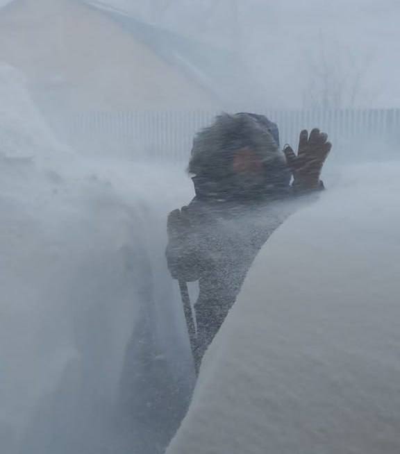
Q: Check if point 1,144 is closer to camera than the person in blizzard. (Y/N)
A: N
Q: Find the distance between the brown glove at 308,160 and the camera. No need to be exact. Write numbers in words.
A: three hundred twenty-seven centimetres
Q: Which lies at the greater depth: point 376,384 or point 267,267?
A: point 267,267
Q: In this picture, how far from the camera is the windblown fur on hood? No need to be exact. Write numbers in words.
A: three hundred twenty-four centimetres
